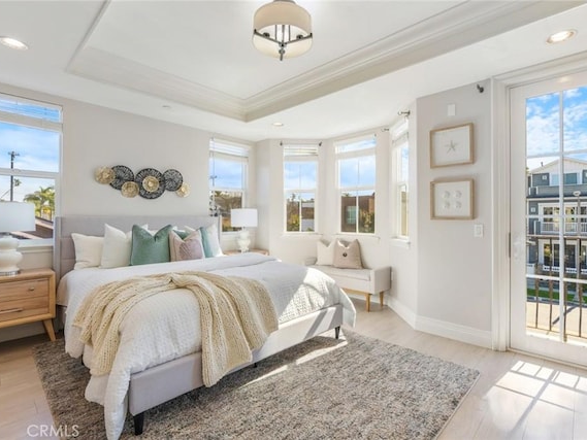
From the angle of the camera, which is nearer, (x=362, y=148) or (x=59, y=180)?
(x=59, y=180)

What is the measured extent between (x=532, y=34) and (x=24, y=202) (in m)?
4.37

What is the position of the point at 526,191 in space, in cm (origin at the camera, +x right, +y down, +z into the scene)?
(205, -25, 280)

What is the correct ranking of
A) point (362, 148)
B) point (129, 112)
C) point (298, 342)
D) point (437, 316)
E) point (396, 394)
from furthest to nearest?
point (362, 148)
point (129, 112)
point (437, 316)
point (298, 342)
point (396, 394)

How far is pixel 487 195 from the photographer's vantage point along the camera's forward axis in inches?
115

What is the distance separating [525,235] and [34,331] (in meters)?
4.78

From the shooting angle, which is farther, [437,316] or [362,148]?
[362,148]

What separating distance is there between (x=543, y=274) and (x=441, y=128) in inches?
63.5

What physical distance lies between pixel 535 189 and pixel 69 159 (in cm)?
459

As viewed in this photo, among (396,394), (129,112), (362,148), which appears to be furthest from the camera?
(362,148)

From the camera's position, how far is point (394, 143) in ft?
13.8

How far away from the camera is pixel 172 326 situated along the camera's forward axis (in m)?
1.93

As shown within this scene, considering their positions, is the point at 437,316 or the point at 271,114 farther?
the point at 271,114

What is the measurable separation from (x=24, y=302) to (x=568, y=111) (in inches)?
195

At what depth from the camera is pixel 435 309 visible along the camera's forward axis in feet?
10.8

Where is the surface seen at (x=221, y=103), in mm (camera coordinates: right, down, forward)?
(-889, -1441, 3996)

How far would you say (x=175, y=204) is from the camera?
437 cm

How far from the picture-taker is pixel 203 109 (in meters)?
3.84

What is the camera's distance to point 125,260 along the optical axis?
3276mm

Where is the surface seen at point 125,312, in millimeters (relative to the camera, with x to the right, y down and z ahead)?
(-969, 536, 1875)

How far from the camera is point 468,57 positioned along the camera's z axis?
2.49 meters

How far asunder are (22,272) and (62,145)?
1363mm

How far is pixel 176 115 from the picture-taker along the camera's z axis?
13.2 feet
